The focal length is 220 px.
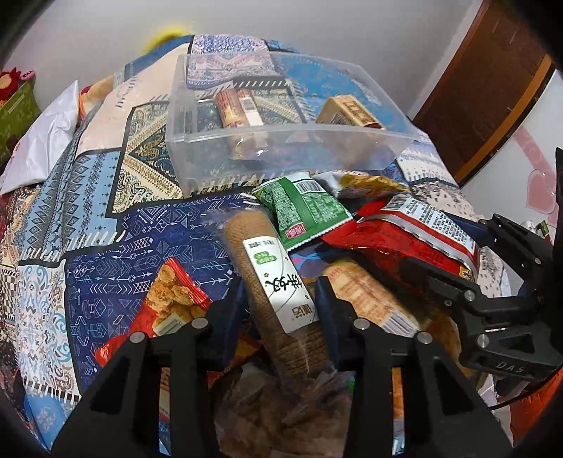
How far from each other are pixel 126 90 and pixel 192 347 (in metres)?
0.41

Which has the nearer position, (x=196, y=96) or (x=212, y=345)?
(x=212, y=345)

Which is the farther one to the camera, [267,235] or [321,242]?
[321,242]

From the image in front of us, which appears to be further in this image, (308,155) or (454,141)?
(454,141)

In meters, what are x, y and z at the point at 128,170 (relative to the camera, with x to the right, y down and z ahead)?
(-0.173, -0.064, 0.194)

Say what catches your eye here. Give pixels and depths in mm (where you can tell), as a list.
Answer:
- bed (88, 226)
- clear bin (282, 140)
- biscuit roll (270, 279): 110 mm

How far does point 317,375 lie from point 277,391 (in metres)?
0.02

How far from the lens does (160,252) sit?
15.4 centimetres

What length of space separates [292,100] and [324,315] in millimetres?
295

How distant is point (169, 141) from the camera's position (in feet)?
0.41

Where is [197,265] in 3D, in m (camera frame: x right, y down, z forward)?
(-0.064, 0.028, 0.153)

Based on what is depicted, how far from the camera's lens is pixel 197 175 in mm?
171

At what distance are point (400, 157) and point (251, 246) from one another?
0.27m

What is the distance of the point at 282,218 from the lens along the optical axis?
0.17 m

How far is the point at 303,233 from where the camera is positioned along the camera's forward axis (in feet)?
0.52

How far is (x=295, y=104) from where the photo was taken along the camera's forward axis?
0.28 meters

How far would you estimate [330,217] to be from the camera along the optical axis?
163mm

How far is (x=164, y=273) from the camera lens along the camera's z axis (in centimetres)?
12.7
